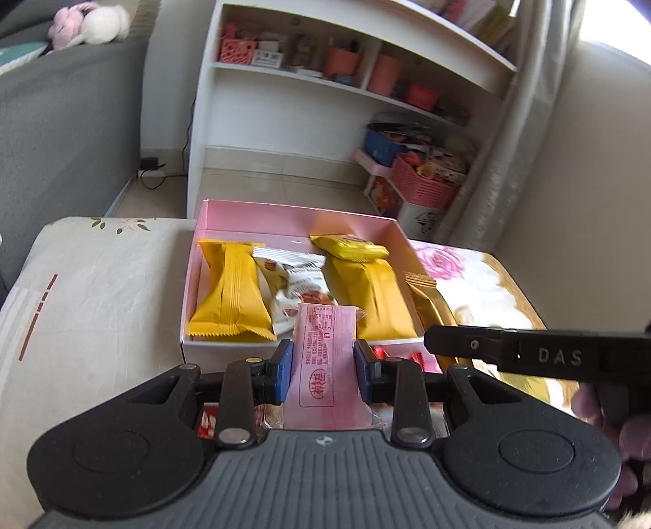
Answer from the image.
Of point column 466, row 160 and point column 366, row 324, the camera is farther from point column 466, row 160.
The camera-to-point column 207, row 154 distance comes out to 105.2 centimetres.
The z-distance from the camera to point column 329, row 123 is 108.9 centimetres.
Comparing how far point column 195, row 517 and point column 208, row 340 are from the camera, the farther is point column 208, row 340.
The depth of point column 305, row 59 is 81.3 centimetres.
